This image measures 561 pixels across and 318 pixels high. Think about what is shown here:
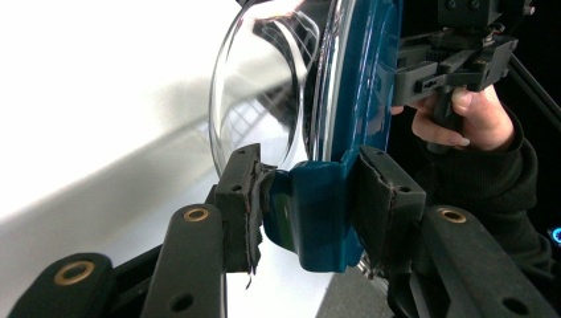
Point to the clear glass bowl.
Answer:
[265, 100]

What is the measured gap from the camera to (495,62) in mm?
205

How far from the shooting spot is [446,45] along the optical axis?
23.7 centimetres

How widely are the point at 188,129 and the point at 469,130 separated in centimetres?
35.0

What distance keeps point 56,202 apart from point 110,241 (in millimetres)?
63

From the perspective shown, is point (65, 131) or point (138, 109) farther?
point (138, 109)

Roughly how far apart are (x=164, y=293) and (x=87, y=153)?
0.335 meters

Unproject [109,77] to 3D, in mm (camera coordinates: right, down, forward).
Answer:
(-235, -112, 392)

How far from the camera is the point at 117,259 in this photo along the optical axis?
293 mm

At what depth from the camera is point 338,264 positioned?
10.7 centimetres

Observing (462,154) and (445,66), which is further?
(462,154)

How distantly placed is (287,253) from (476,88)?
0.324m

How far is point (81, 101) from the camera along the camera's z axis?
1.142 ft

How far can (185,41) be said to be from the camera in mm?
539

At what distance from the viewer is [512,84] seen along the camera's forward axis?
92.3 centimetres

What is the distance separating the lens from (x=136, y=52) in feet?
1.484

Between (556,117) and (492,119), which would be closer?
(492,119)

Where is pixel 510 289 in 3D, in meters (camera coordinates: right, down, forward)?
(0.036, 0.021, 0.045)
